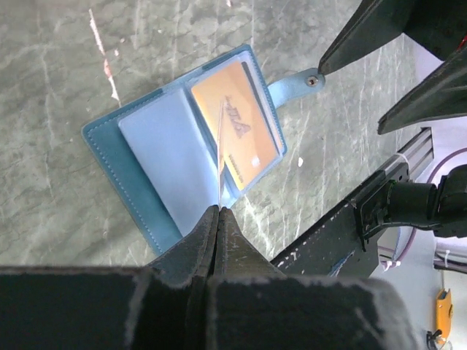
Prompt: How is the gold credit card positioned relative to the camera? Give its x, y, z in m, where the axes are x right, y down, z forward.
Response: -0.008, -0.060, 0.230

